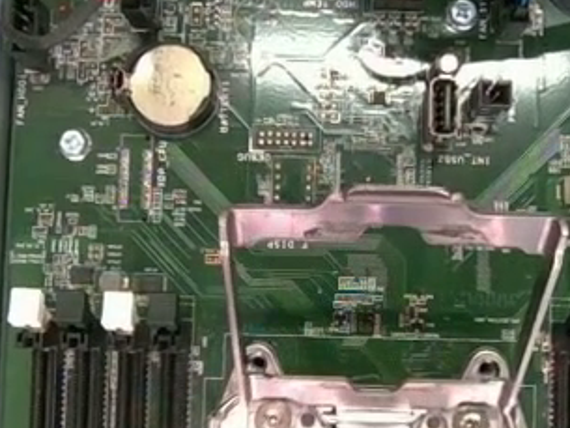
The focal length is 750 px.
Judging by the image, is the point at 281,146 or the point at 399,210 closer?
the point at 399,210

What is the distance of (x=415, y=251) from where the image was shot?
0.588 ft

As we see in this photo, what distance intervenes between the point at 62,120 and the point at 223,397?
7.8 centimetres

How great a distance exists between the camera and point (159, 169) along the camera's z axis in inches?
7.30

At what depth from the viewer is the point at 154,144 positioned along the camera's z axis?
7.33 inches

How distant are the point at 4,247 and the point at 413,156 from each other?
103 millimetres

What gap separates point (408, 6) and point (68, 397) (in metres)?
0.125

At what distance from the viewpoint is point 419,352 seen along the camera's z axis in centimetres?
17.7

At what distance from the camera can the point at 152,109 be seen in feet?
0.592

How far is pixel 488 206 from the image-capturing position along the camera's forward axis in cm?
18.0

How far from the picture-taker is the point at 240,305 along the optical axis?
178 millimetres

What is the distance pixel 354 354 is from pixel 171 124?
70mm

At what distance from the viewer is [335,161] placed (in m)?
0.183

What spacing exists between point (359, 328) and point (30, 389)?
0.080m

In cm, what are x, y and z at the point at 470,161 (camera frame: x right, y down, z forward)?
(4.6, -1.3, 18.1)

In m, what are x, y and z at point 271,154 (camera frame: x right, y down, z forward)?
(-0.003, -0.014, 0.184)

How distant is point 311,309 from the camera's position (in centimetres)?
17.9

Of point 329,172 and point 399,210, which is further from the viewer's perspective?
point 329,172

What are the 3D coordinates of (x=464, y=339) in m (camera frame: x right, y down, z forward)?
(0.044, 0.030, 0.176)

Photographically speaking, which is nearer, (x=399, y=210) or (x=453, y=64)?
(x=399, y=210)

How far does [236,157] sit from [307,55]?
0.031 m
